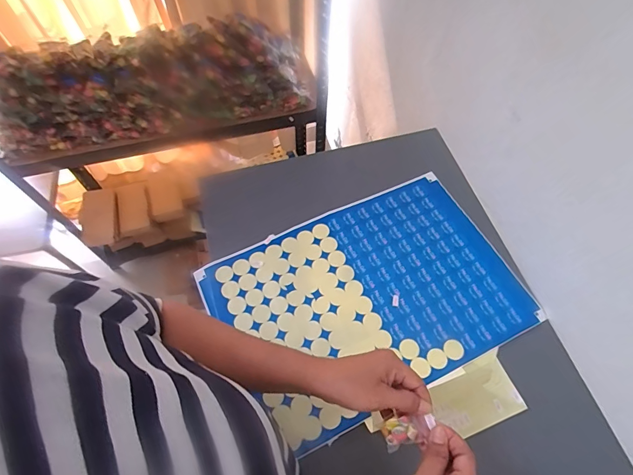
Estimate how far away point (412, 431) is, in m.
0.377
